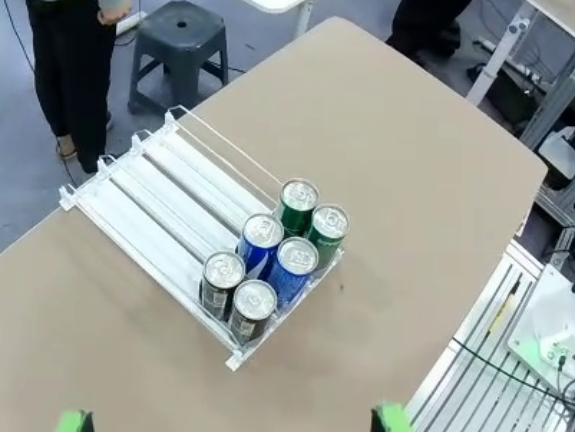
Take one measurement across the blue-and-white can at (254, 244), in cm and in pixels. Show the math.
True size ≈ 4.8 cm
Edge pixels: (240, 238), (275, 253)
Size in the image = √((275 - 240)² + (253 - 238)²) = 38 px
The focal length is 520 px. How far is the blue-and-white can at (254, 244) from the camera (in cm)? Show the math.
Distance = focal length · true size / size in the image = 520 · 4.8 / 38 = 65.7 cm
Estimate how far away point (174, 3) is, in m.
1.78
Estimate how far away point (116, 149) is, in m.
1.95
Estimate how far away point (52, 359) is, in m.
0.68
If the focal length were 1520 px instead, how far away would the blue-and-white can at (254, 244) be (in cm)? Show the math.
Distance = focal length · true size / size in the image = 1520 · 4.8 / 38 = 192.0 cm
